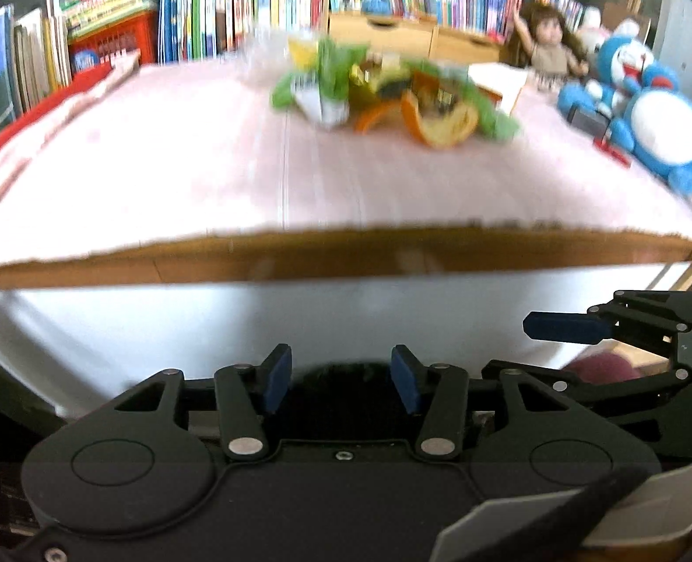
Prompt: Give the depth of the doll at (547,43) relative to the camera. Tell me briefly.
Response: I'd say 19.0 inches.

Prompt: What's the straight distance from the doll at (547,43) over to the spot at (147,89)? Tell me briefly.
Response: Roughly 31.6 inches in a straight line.

Prompt: In this image, which is closer: the trash at (389,97) or the white box at (499,84)? Tell me briefly.
Response: That would be the trash.

Prompt: Find the depth of the table at (346,255). Tell me briefly.
Response: I'd estimate 8.7 inches.

Prompt: How far off is the pale pink cloth at (170,162) from whoever took this picture? Tell me briefly.
Response: Estimated at 8.6 inches.

Prompt: So which is further, the spot at (194,161) or the red crate at (112,40)? Tell me briefly.
Response: the red crate at (112,40)

